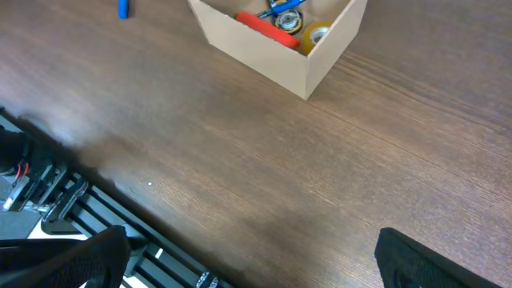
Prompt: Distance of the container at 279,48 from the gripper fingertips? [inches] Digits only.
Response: 9.8

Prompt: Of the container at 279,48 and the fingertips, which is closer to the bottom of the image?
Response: the fingertips

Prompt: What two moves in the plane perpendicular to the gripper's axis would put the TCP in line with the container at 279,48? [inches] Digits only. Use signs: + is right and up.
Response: 1.1, 1.8

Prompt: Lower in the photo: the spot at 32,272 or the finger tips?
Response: the spot at 32,272

